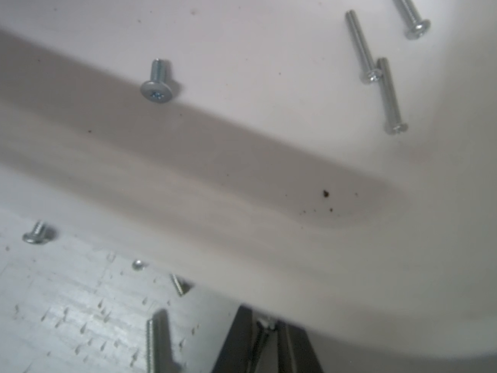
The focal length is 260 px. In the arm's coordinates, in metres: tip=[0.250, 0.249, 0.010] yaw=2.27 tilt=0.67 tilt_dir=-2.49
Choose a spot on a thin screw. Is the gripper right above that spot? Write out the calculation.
Thin screw: at (154, 89)
Going straight down, the gripper lands at: (263, 316)
Gap right in the picture: about -0.046 m
Gap up in the picture: about 0.083 m
Picture right, in the arm's axes = (cos(yaw), sin(yaw)) = (cos(2.27), sin(2.27)) = (-0.644, 0.765)
Picture up, in the arm's axes = (-sin(yaw), cos(yaw)) = (-0.765, -0.644)
Move = gap right * picture right + gap up * picture up = -0.046 * (-0.644, 0.765) + 0.083 * (-0.765, -0.644) = (-0.034, -0.089) m
Goal = tip + move = (0.250, 0.249) + (-0.034, -0.089) = (0.216, 0.160) m
Length of the move = sqrt((-0.034)^2 + (-0.089)^2) = 0.095 m
Lined up (within 0.02 m)? 0.095 >= 0.02, so no
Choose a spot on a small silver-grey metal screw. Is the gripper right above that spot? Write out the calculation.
Small silver-grey metal screw: at (373, 73)
Going straight down, the gripper lands at: (263, 316)
Gap right in the picture: about 0.050 m
Gap up in the picture: about 0.095 m
Picture right, in the arm's axes = (cos(yaw), sin(yaw)) = (cos(2.27), sin(2.27)) = (-0.644, 0.765)
Picture up, in the arm's axes = (-sin(yaw), cos(yaw)) = (-0.765, -0.644)
Move = gap right * picture right + gap up * picture up = 0.050 * (-0.644, 0.765) + 0.095 * (-0.765, -0.644) = (-0.105, -0.023) m
Goal = tip + move = (0.250, 0.249) + (-0.105, -0.023) = (0.145, 0.226) m
Length of the move = sqrt((-0.105)^2 + (-0.023)^2) = 0.107 m
Lined up (within 0.02 m)? 0.107 >= 0.02, so no
